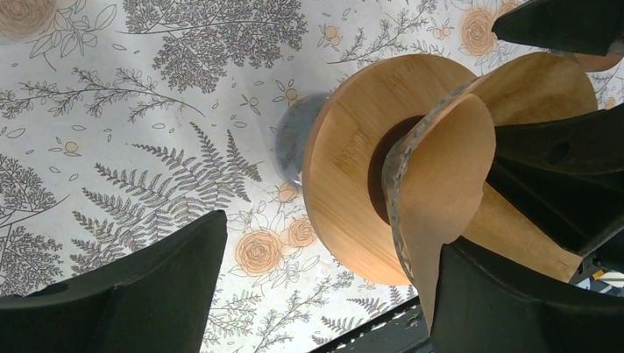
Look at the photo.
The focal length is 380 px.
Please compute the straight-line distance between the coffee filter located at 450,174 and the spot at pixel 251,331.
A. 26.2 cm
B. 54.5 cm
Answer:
A. 26.2 cm
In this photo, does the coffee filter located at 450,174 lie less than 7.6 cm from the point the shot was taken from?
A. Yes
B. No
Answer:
B. No
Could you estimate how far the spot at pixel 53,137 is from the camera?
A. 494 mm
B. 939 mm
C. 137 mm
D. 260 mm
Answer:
D. 260 mm
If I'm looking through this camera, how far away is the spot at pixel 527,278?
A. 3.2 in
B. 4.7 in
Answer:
A. 3.2 in
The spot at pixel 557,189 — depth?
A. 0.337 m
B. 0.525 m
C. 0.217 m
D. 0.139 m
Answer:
D. 0.139 m
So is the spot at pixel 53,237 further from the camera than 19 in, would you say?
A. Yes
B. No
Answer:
B. No
